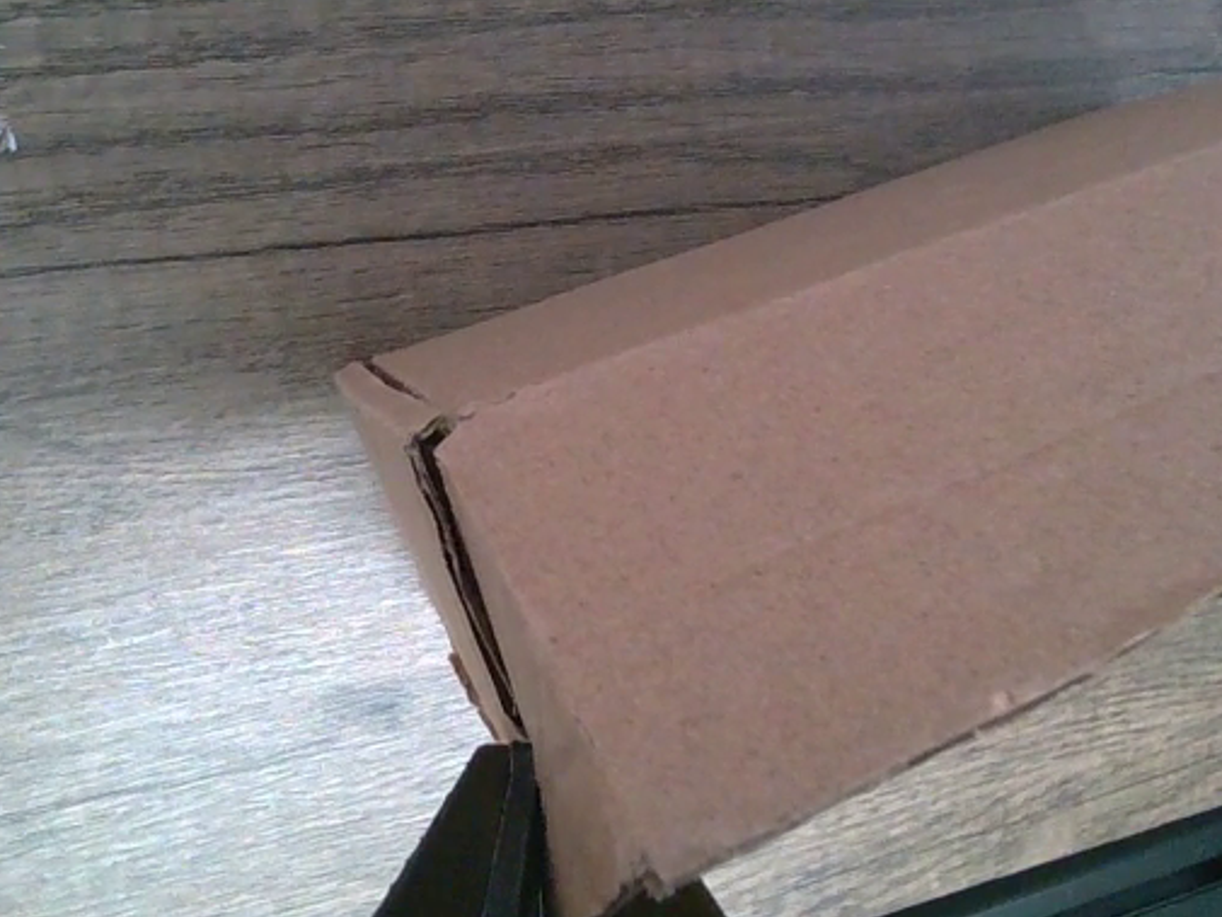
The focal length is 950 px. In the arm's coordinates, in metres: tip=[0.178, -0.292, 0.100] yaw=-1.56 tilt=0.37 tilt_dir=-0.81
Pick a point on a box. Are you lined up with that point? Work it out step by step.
Box: pixel (768, 509)
Where the gripper would land: (412, 549)
Gap right in the image: about 0.016 m
Gap up in the image: about 0.032 m
Image right, in the arm's axes = (cos(yaw), sin(yaw)) = (cos(-1.56), sin(-1.56)) = (0.011, -1.000)
Image up, in the arm's axes = (-sin(yaw), cos(yaw)) = (1.000, 0.011)
Move = gap right * image right + gap up * image up = 0.016 * (0.011, -1.000) + 0.032 * (1.000, 0.011) = (0.032, -0.016) m
Target = tip + move = (0.178, -0.292) + (0.032, -0.016) = (0.210, -0.308) m
Distance to move = sqrt(0.032^2 + (-0.016)^2) = 0.036 m
Lined up (within 0.02 m)? 0.036 >= 0.02, so no
